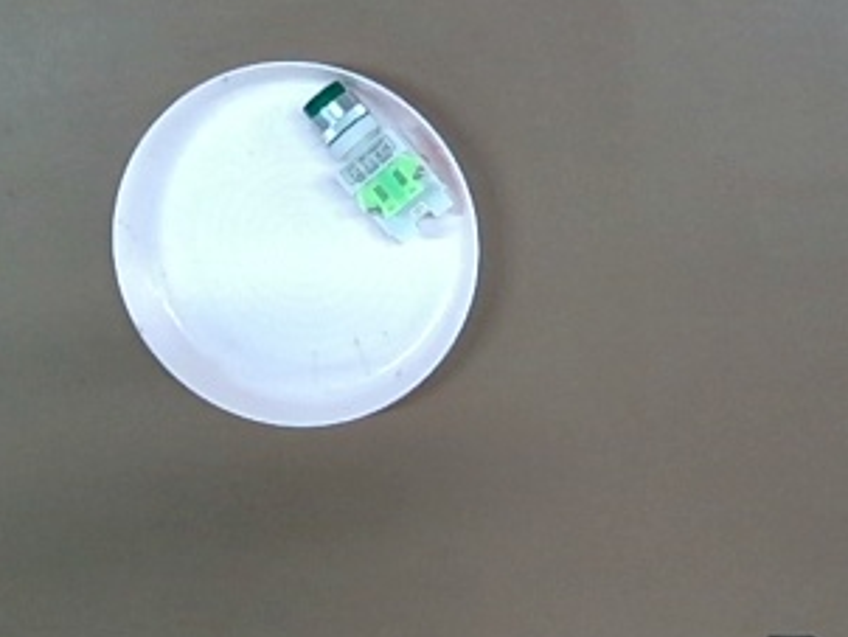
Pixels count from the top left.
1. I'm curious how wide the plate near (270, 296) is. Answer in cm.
18.5
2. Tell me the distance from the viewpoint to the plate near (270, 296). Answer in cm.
56.4
